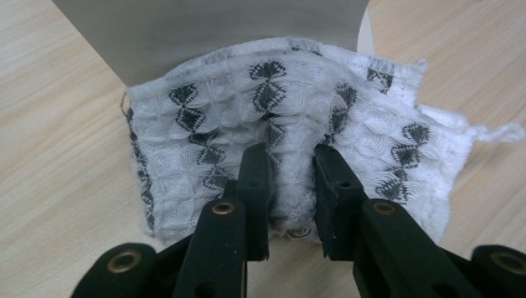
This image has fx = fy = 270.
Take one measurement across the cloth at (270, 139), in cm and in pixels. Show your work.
Real span ≈ 18.9 cm
Endpoints: (133, 139), (519, 139)
Apparent span = 519 − 133 = 386 px
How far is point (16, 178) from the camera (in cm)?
14.1
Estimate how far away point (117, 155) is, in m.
0.144
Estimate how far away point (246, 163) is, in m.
0.089
